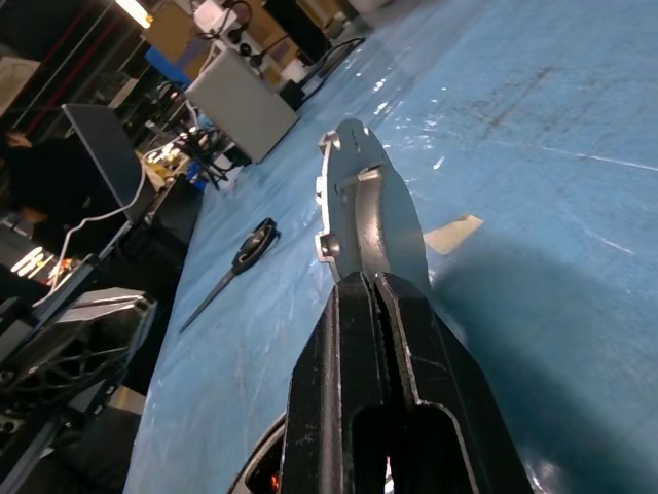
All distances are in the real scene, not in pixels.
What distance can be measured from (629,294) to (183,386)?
0.305 metres

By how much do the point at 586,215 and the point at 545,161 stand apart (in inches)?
1.72

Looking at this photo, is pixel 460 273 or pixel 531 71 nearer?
pixel 460 273

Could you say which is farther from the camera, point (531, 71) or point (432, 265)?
point (531, 71)

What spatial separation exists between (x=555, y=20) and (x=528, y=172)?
0.467ft

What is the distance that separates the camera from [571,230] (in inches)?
5.74

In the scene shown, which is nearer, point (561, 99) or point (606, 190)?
point (606, 190)

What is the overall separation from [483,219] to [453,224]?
0.057ft

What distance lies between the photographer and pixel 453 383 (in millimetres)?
63

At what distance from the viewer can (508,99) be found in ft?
0.772

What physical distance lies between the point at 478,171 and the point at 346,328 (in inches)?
6.72

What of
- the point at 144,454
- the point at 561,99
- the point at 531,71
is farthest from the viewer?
the point at 144,454

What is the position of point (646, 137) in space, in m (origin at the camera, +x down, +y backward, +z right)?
(-0.041, -0.147, 0.119)

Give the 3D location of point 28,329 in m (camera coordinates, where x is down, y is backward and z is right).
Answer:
(0.034, -0.170, -0.124)

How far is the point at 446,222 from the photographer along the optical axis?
0.674 feet

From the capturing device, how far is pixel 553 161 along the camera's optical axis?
0.175 meters

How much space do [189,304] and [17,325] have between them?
0.295 metres

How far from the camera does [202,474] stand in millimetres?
222

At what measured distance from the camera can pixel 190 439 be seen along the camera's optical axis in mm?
258

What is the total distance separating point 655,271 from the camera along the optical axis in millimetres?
115

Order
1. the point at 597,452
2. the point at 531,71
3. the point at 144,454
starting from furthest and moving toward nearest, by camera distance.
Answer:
the point at 144,454 → the point at 531,71 → the point at 597,452

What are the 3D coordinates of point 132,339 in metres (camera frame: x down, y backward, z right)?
(0.032, -0.143, -0.067)

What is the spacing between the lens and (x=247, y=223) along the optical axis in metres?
0.509
